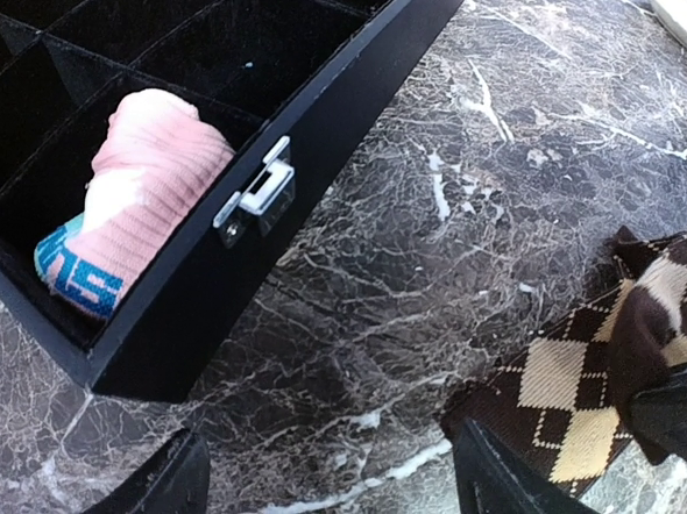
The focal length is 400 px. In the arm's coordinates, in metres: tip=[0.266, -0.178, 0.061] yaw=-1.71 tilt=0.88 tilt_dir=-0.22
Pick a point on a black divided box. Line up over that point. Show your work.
Black divided box: pixel (290, 49)
Going straight down, the gripper lands at: (316, 437)
Error right in the image: about -0.015 m
Error up in the image: about 0.186 m
Image right, in the arm's axes = (cos(yaw), sin(yaw)) = (cos(-1.71), sin(-1.71)) = (-0.139, -0.990)
Image up, in the arm's axes = (-sin(yaw), cos(yaw)) = (0.990, -0.139)
Move = error right * image right + error up * image up = -0.015 * (-0.139, -0.990) + 0.186 * (0.990, -0.139) = (0.186, -0.011) m
New position = tip + move = (0.266, -0.178) + (0.186, -0.011) = (0.452, -0.189) m
Distance to move = sqrt(0.186^2 + (-0.011)^2) = 0.186 m
Lined up before the move (within 0.02 m)? 0.186 >= 0.02, so no
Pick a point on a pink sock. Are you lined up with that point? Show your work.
Pink sock: pixel (161, 158)
Going straight down, the gripper lands at: (316, 437)
Error right in the image: about -0.053 m
Error up in the image: about 0.081 m
Image right, in the arm's axes = (cos(yaw), sin(yaw)) = (cos(-1.71), sin(-1.71)) = (-0.139, -0.990)
Image up, in the arm's axes = (-sin(yaw), cos(yaw)) = (0.990, -0.139)
Move = error right * image right + error up * image up = -0.053 * (-0.139, -0.990) + 0.081 * (0.990, -0.139) = (0.088, 0.041) m
New position = tip + move = (0.266, -0.178) + (0.088, 0.041) = (0.354, -0.137) m
Distance to move = sqrt(0.088^2 + 0.041^2) = 0.097 m
Lined up (within 0.02 m)? 0.097 >= 0.02, so no
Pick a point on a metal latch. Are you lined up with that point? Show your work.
Metal latch: pixel (267, 199)
Going straight down, the gripper lands at: (316, 437)
Error right in the image: about -0.017 m
Error up in the image: about 0.056 m
Image right, in the arm's axes = (cos(yaw), sin(yaw)) = (cos(-1.71), sin(-1.71)) = (-0.139, -0.990)
Image up, in the arm's axes = (-sin(yaw), cos(yaw)) = (0.990, -0.139)
Move = error right * image right + error up * image up = -0.017 * (-0.139, -0.990) + 0.056 * (0.990, -0.139) = (0.058, 0.009) m
New position = tip + move = (0.266, -0.178) + (0.058, 0.009) = (0.324, -0.169) m
Distance to move = sqrt(0.058^2 + 0.009^2) = 0.059 m
Lined up (within 0.02 m)? 0.059 >= 0.02, so no
